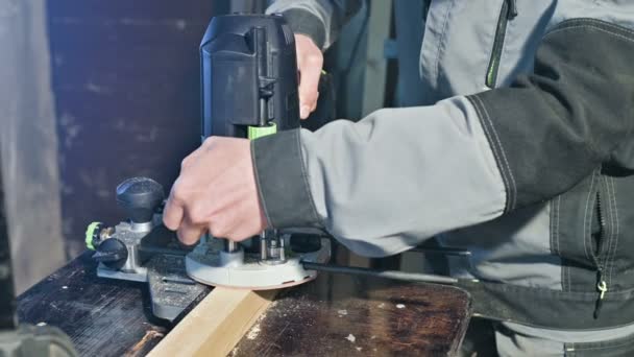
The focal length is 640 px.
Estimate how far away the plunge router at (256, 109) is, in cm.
91.0
